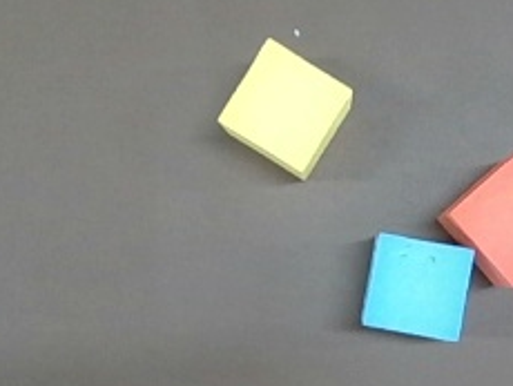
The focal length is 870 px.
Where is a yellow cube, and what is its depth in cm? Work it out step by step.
Pixel: (286, 110)
Edges: (241, 80), (332, 138)
Span in pixels = √((332 - 241)² + (138 - 80)²) = 108 px
Real span ≈ 6.6 cm
Distance from the camera = focal length · real span / span in pixels = 870 · 6.6 / 108 = 53.2 cm
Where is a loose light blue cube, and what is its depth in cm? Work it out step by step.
Pixel: (418, 284)
Edges: (366, 279), (467, 296)
Span in pixels = √((467 - 366)² + (296 - 279)²) = 102 px
Real span ≈ 6.3 cm
Distance from the camera = focal length · real span / span in pixels = 870 · 6.3 / 102 = 53.7 cm
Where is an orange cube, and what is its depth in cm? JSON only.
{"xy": [511, 217], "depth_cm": 53.1}
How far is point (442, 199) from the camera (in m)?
0.590
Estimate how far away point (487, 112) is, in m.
0.586
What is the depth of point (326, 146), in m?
0.589
